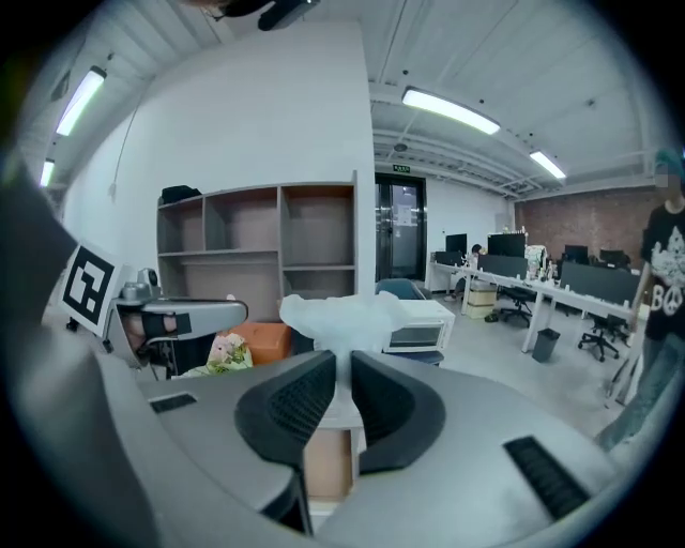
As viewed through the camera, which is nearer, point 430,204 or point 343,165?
point 343,165

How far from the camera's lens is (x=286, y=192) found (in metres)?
0.536

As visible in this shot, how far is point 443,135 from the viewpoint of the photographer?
1825 mm

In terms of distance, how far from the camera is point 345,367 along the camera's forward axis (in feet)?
0.328

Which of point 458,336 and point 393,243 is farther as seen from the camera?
point 393,243

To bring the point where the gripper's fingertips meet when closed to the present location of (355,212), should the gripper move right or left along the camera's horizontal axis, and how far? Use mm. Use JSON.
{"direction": "right", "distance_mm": 49}

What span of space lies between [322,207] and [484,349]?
2141 millimetres

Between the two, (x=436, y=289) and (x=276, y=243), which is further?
(x=436, y=289)

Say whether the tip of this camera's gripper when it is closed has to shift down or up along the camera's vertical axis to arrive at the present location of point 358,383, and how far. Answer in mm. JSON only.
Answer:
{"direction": "down", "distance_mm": 22}

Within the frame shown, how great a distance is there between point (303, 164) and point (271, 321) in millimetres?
698

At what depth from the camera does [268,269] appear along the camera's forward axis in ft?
2.097

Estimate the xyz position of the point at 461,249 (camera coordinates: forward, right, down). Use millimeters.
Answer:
(2431, 2084, -338)

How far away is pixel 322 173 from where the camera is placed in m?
0.600

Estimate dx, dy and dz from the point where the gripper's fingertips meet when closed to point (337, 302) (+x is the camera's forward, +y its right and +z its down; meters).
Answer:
(0.011, 0.003, -0.028)

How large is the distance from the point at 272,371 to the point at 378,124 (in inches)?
110.15

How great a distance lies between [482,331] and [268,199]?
270.5 cm

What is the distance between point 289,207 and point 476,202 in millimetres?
4579

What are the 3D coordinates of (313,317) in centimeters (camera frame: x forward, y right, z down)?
(11.2, -2.2, 3.5)

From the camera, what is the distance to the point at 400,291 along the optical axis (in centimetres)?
116.0

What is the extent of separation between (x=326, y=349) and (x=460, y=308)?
3.252m

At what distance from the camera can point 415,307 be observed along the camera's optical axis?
0.970 metres

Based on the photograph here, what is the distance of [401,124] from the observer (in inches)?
68.80

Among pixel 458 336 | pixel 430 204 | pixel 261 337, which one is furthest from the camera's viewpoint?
pixel 430 204

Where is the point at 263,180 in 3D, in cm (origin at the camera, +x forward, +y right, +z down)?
(58.7, -33.5, -37.6)

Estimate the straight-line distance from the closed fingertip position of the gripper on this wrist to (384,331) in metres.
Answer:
0.039

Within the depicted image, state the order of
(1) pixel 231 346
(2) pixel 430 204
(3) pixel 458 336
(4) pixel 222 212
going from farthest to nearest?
1. (2) pixel 430 204
2. (3) pixel 458 336
3. (4) pixel 222 212
4. (1) pixel 231 346

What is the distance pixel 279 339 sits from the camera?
1.424ft
